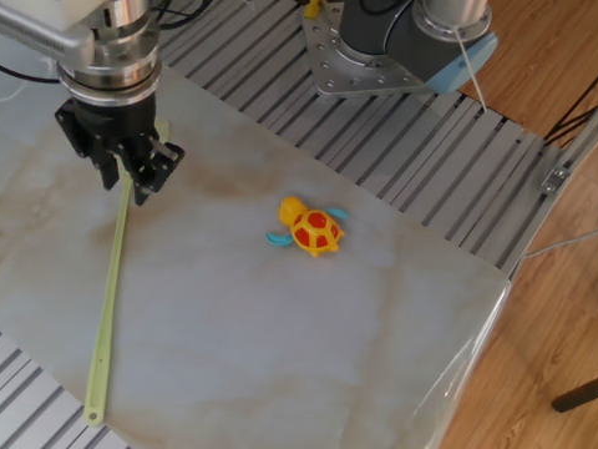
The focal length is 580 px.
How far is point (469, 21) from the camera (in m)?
0.81
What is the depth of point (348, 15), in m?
0.96
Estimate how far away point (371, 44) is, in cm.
97.0
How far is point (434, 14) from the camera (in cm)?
81.6
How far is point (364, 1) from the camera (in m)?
0.91
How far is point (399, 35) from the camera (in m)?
0.90
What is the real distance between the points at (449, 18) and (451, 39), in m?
0.03
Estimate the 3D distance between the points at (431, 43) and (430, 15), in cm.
4.0
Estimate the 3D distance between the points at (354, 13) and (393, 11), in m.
0.07
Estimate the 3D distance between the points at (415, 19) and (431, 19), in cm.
3.2
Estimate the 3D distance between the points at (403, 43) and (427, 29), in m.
0.07
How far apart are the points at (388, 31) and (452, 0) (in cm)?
14.3
